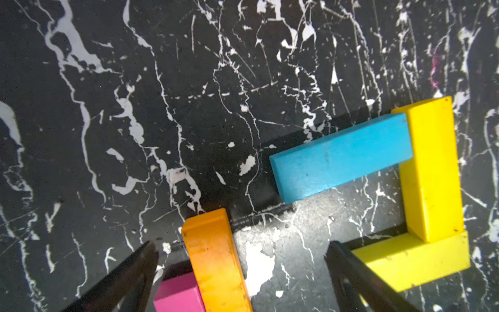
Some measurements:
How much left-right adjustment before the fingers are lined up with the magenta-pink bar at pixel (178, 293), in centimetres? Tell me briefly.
About 4.2 cm to the left.

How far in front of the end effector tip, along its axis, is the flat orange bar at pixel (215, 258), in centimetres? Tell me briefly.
0.8 cm forward.

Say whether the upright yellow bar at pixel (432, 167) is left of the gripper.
no

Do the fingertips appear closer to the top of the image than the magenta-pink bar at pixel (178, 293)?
Yes.

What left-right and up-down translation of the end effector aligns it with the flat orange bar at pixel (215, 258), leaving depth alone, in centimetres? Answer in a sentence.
Move 1.8 cm to the left and 1.8 cm down to align with the flat orange bar at pixel (215, 258).

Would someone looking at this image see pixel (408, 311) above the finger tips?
No.

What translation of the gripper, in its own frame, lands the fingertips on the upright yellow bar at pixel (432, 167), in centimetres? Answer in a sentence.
In the gripper frame, the offset from the fingertips to the upright yellow bar at pixel (432, 167) is 12.3 cm to the right, 2.9 cm up and 3.5 cm forward.

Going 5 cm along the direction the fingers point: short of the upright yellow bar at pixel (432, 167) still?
no

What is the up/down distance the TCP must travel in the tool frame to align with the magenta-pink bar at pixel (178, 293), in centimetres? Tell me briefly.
3.8 cm down in the tool frame.

